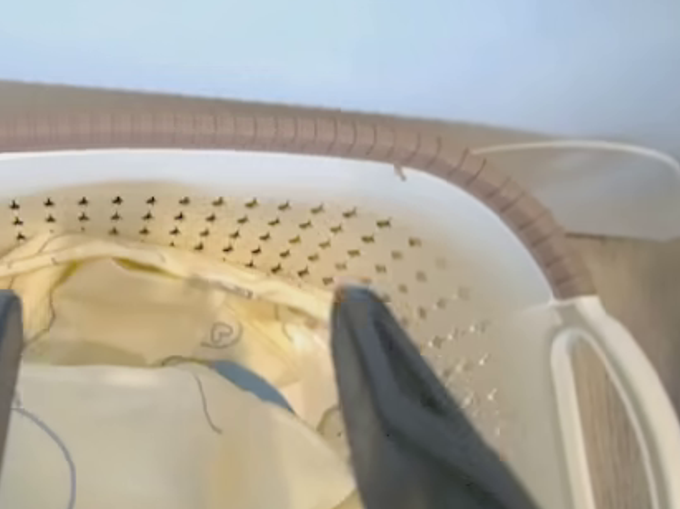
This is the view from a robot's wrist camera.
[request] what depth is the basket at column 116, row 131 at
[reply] 24.3 centimetres.
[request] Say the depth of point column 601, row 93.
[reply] 25.2 centimetres.
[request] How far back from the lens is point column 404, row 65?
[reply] 22.9 centimetres.
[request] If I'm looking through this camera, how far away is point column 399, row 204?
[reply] 29.1 centimetres.
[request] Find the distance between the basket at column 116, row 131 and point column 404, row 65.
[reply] 8.8 centimetres.
